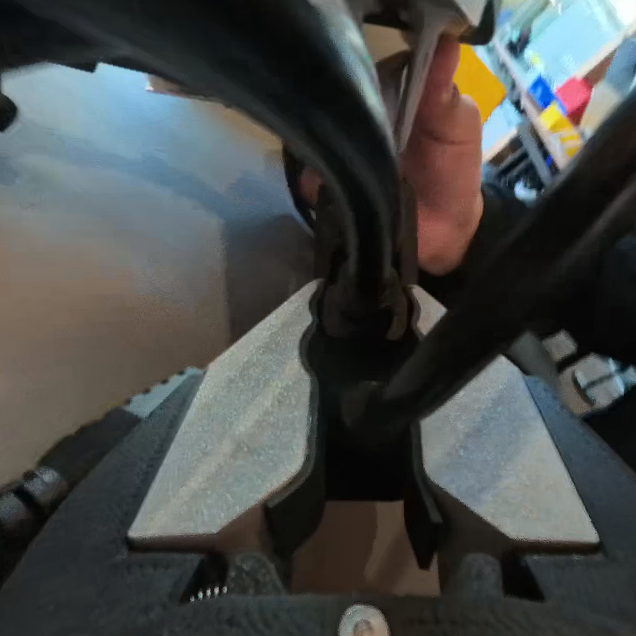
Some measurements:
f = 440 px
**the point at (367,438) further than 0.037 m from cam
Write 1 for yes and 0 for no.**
1

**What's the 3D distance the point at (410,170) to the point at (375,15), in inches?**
3

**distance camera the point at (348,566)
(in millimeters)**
157

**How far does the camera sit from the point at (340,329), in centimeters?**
11

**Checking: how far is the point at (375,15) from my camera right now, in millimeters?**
145

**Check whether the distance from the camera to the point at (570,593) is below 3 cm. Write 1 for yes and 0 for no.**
0

